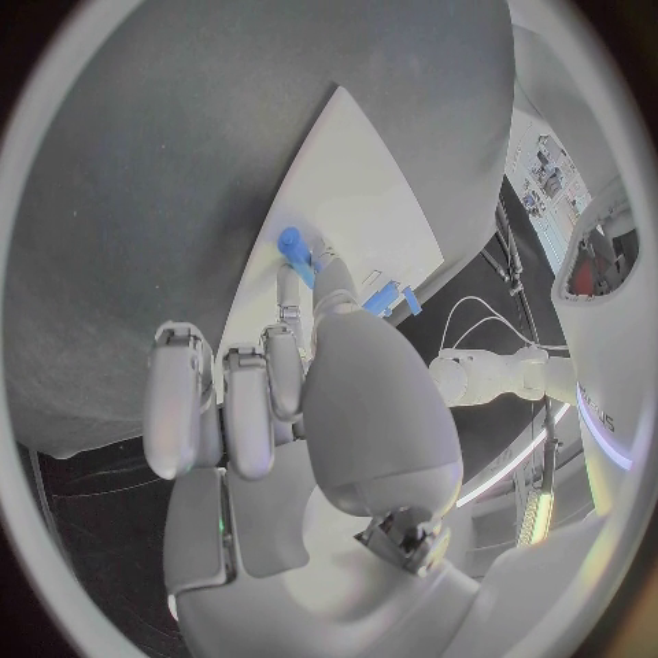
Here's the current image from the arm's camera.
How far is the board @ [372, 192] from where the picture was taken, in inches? Around 4 in
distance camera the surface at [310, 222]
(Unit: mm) Around 107 mm
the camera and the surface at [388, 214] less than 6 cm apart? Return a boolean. False
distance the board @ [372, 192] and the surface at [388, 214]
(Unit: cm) Around 3 cm
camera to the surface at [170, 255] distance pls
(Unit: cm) Around 7 cm
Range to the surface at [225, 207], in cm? Around 7 cm
